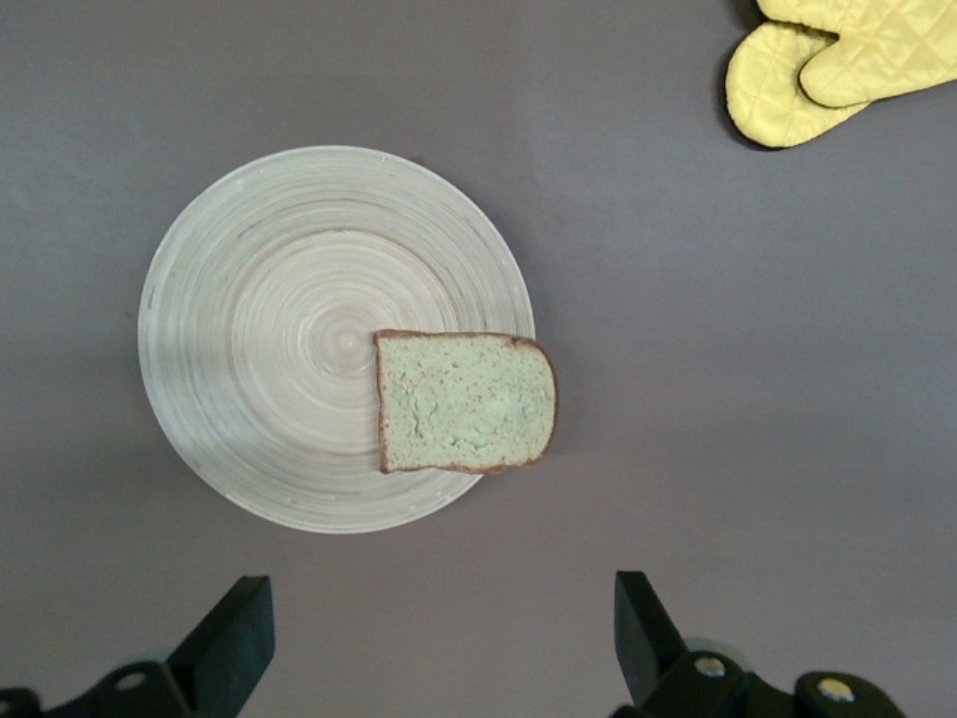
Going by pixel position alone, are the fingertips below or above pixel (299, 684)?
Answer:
above
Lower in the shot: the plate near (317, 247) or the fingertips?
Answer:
the fingertips
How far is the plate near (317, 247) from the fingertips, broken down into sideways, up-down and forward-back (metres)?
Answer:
left 0.120, then up 0.129, then forward 0.303
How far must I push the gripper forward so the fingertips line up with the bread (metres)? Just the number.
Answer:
0.289
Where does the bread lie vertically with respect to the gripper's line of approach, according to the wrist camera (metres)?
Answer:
up 0.012
